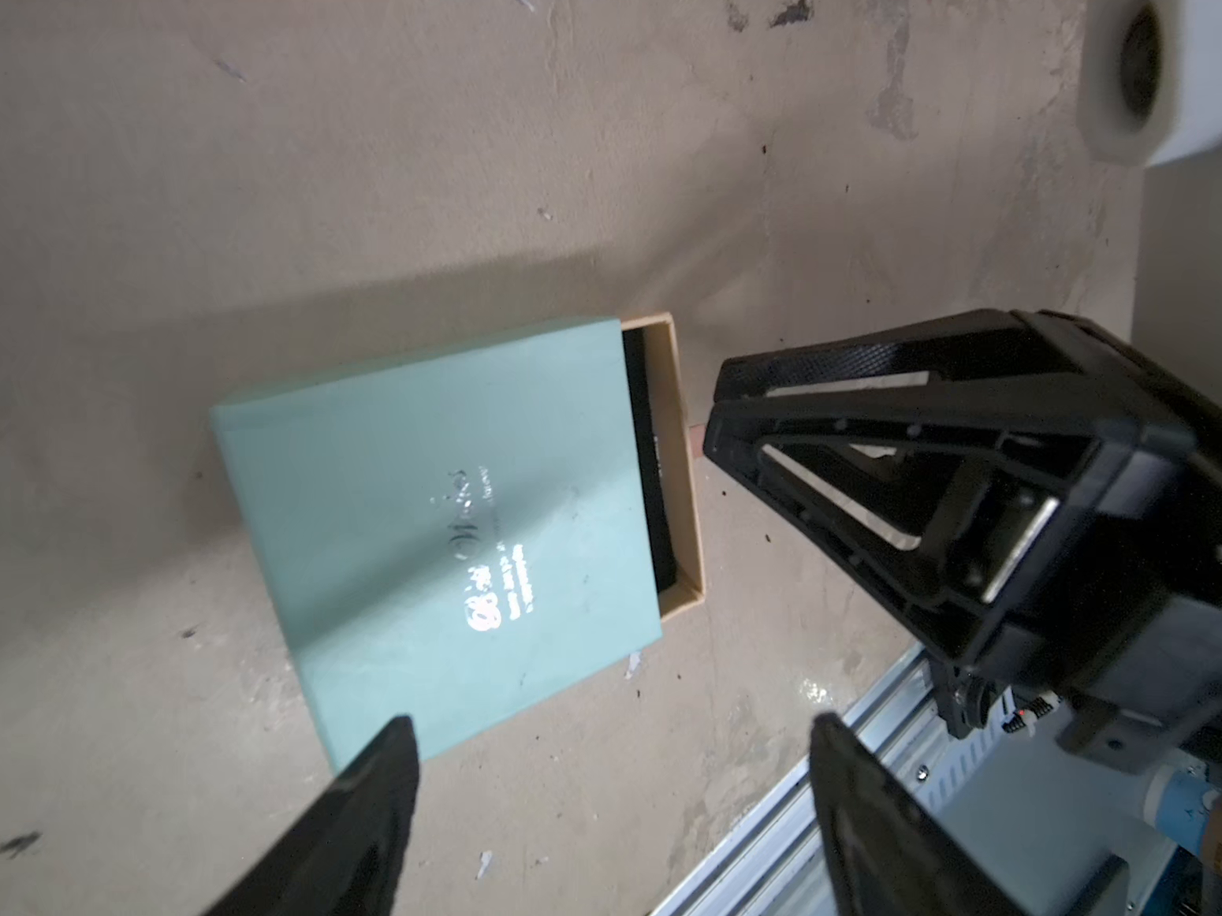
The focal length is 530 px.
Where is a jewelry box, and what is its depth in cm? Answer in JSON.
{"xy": [441, 534], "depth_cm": 12.2}
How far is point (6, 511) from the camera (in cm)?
11.2
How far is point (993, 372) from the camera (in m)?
0.146
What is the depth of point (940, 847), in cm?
6.7
